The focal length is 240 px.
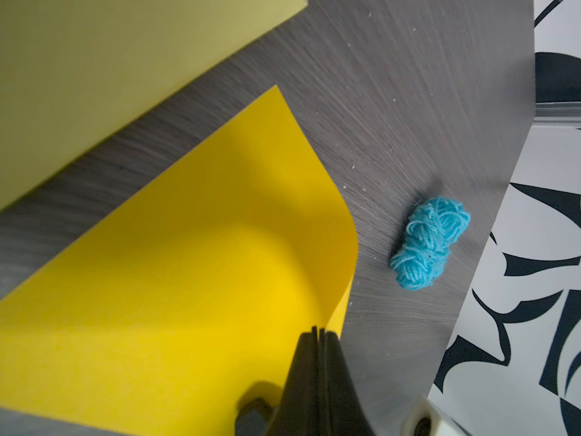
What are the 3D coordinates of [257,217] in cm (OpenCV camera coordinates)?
(-1.6, -0.1, 12.8)

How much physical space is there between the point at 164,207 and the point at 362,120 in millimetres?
124

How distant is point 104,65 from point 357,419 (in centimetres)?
11.9

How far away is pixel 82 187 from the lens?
87 millimetres

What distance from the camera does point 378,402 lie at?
0.979ft

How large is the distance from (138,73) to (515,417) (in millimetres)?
674

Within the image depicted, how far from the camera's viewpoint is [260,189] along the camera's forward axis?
4.91 inches

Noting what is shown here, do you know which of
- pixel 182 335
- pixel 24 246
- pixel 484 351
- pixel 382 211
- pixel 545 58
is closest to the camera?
pixel 24 246

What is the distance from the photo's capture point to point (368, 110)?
6.15 inches

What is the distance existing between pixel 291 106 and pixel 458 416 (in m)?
0.64

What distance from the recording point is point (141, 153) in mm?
93

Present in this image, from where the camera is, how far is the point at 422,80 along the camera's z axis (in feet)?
0.60

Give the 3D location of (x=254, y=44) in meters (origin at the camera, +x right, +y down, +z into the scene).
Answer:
(-0.015, -0.070, 0.104)

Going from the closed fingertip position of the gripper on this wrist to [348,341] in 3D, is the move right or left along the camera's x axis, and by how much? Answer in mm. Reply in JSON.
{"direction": "right", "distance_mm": 44}

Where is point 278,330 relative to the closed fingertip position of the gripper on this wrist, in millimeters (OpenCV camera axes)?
(-16, 18, 59)

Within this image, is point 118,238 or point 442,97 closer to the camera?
point 118,238

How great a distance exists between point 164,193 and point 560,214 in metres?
0.67

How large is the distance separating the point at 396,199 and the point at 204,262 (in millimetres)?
163

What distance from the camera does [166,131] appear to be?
0.10m

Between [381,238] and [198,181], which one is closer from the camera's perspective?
[198,181]

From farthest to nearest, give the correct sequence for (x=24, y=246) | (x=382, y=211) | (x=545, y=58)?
(x=545, y=58)
(x=382, y=211)
(x=24, y=246)

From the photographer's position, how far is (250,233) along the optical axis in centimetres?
12.8

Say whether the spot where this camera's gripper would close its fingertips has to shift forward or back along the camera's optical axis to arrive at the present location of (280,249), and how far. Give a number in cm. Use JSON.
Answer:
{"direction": "forward", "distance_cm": 4.6}

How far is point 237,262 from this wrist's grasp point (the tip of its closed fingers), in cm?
5.4

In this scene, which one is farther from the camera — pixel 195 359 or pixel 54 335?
pixel 195 359

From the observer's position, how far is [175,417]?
0.13 meters

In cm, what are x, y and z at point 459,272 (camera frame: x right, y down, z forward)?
(28.1, 8.5, 38.2)
